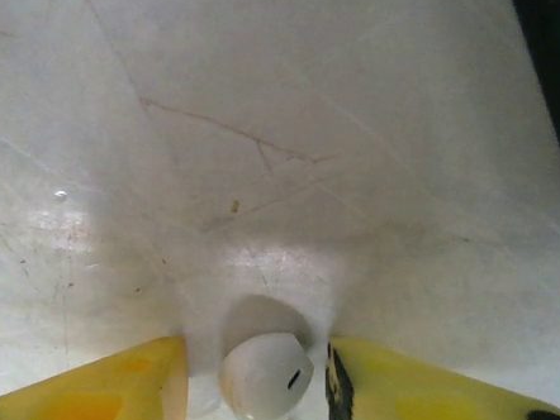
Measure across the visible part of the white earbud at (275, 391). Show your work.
Actual size ≈ 1.6 cm
Opposite edges: (236, 418), (313, 367)
Size in pixels = sqrt((313 - 236)^2 + (418 - 367)^2) = 92 px
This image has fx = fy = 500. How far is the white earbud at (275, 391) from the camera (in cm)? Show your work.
Depth = focal length * actual size / size in pixels = 500 * 1.6 / 92 = 8.7 cm
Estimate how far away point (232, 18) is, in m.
0.064
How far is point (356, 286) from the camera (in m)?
0.084
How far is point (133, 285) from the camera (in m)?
0.086
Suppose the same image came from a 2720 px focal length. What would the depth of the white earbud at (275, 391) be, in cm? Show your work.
Depth = focal length * actual size / size in pixels = 2720 * 1.6 / 92 = 47.3 cm
